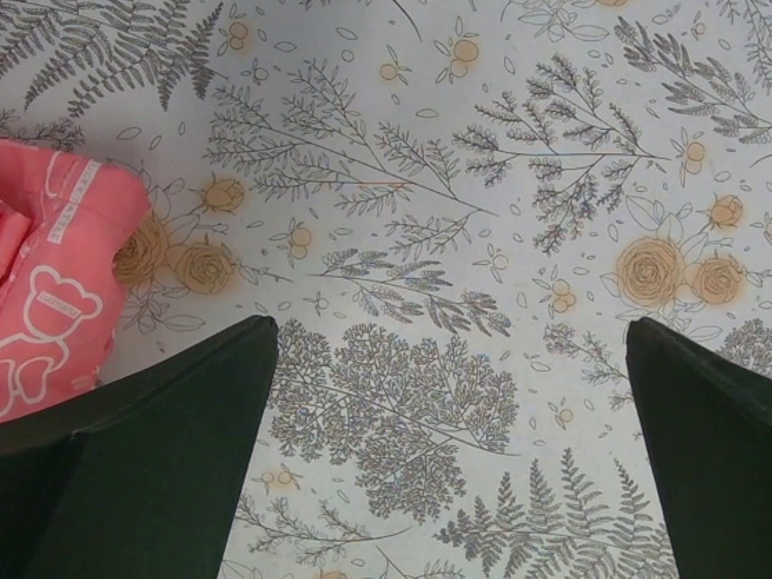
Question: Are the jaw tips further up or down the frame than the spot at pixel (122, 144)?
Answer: Down

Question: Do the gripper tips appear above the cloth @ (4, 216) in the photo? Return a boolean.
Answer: False

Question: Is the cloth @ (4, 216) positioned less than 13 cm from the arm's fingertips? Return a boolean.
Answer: False

